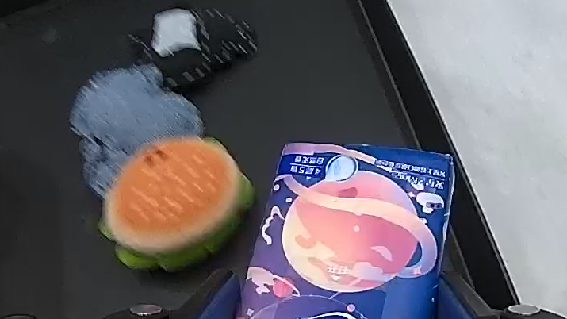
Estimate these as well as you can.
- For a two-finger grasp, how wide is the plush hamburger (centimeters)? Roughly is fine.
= 6
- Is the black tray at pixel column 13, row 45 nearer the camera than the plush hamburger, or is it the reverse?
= plush hamburger
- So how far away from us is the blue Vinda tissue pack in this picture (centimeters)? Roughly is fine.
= 12
